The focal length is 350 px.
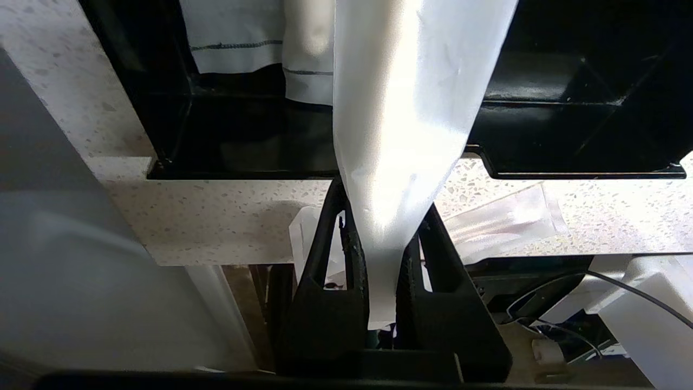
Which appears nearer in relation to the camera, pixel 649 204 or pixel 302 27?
pixel 302 27

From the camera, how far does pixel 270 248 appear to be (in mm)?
263

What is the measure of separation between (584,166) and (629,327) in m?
0.445

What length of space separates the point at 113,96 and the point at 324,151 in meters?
0.101

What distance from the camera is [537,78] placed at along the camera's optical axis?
0.154m

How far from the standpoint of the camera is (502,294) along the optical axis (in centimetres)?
42.6

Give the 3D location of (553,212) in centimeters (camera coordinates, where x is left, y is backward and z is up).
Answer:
(-14.3, -24.3, -0.9)

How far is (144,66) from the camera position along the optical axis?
10.9 centimetres

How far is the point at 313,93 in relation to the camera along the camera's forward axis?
0.450ft

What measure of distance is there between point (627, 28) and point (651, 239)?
242 millimetres

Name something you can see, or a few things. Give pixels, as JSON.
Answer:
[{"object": "white tube", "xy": [405, 119]}]

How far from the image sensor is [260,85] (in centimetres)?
14.3

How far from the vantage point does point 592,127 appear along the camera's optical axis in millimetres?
152

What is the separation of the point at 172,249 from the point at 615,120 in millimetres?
275

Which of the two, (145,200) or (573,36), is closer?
(573,36)

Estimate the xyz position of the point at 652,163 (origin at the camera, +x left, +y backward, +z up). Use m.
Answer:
(-0.123, -0.141, 0.014)

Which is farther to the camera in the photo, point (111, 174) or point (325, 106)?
point (111, 174)

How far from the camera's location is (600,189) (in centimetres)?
23.7
